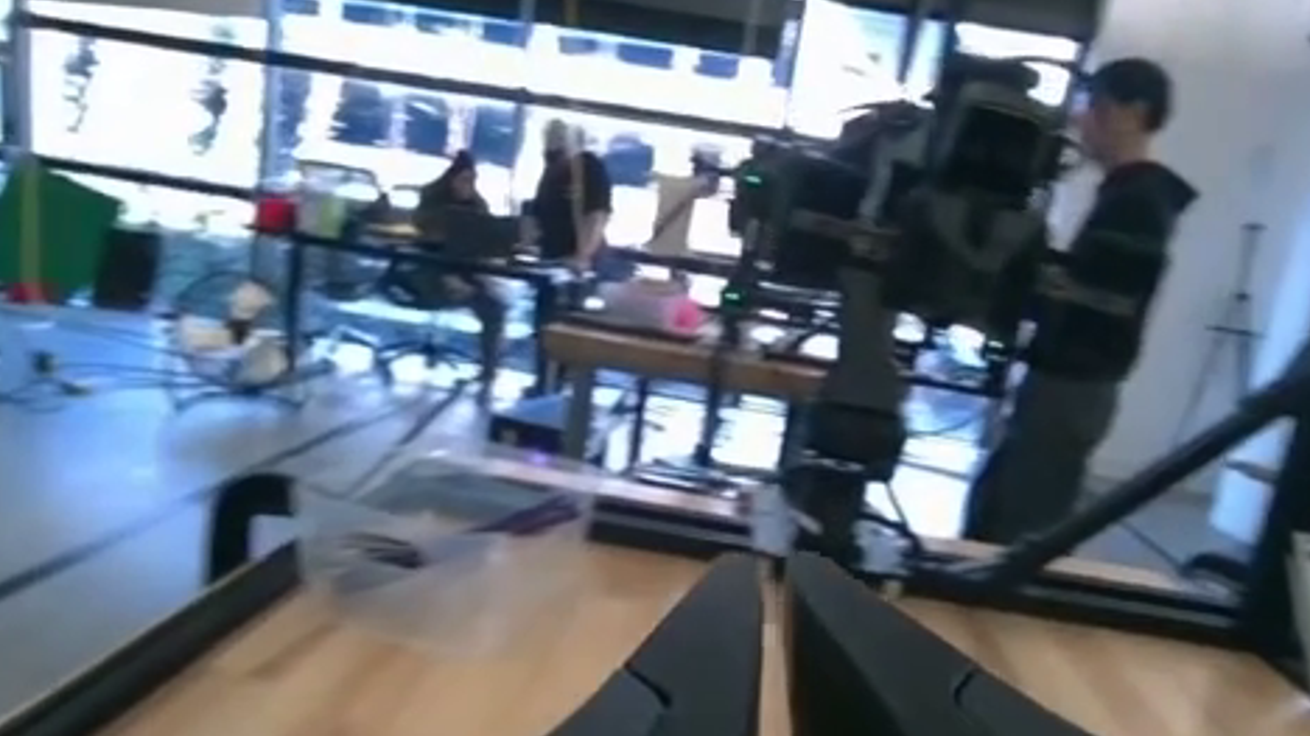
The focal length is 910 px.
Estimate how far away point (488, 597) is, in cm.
53.7
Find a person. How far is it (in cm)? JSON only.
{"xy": [1084, 284], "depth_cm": 45.2}
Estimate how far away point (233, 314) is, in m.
3.704
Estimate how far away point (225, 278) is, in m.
3.784
